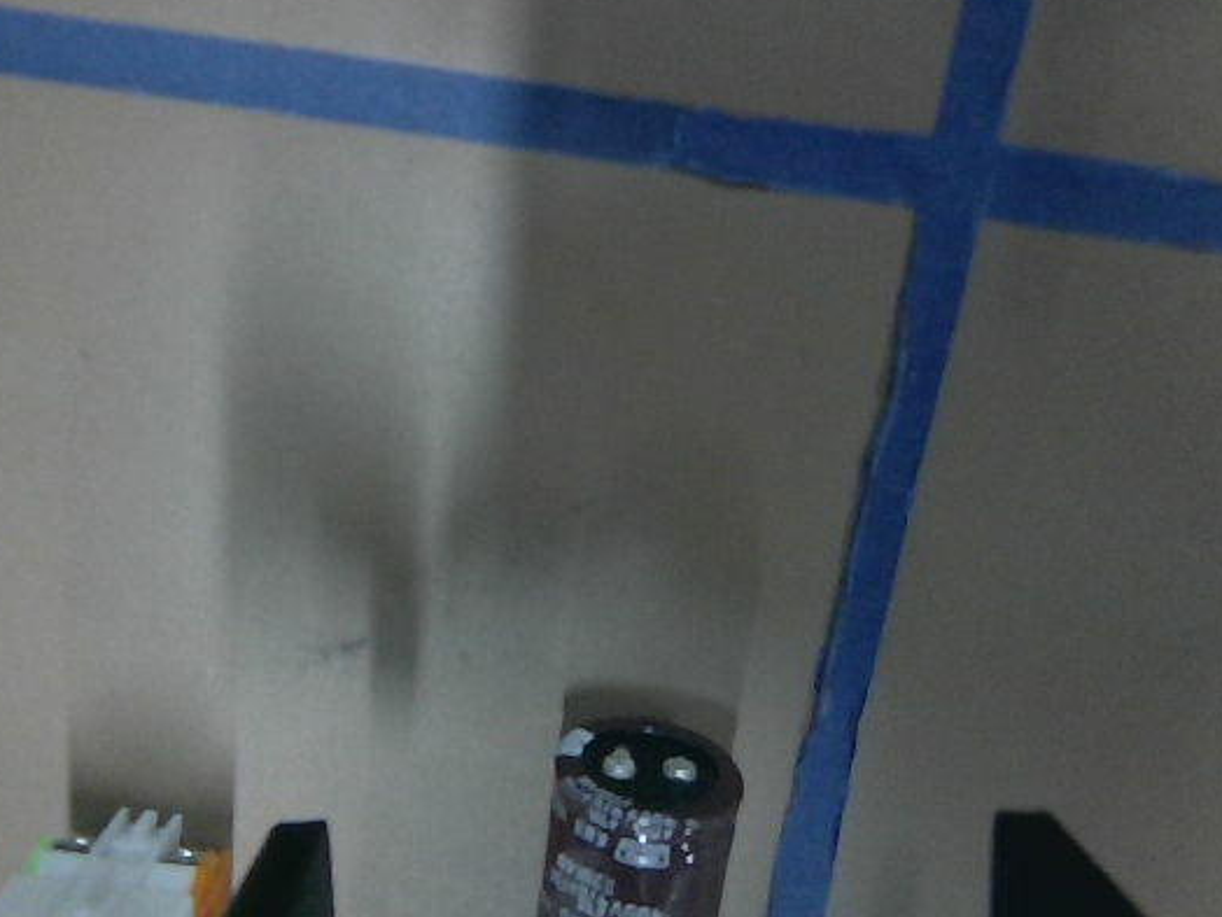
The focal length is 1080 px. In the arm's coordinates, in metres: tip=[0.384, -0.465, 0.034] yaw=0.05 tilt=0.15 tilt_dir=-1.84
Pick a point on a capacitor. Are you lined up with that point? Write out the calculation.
Capacitor: at (647, 794)
Where the gripper would land: (651, 829)
Offset right in the picture ≈ 0.000 m
Offset up in the picture ≈ 0.002 m
Picture right, in the arm's axes = (cos(yaw), sin(yaw)) = (cos(0.05), sin(0.05)) = (0.999, 0.050)
Picture up, in the arm's axes = (-sin(yaw), cos(yaw)) = (-0.050, 0.999)
Move = offset right × picture right + offset up × picture up = 0.000 × (0.999, 0.050) + 0.002 × (-0.050, 0.999) = (0.000, 0.002) m
Goal = tip + move = (0.384, -0.465) + (0.000, 0.002) = (0.384, -0.463) m
Distance to move = √(0.000² + 0.002²) = 0.002 m
Lined up (within 0.02 m)? 0.002 < 0.02, so yes
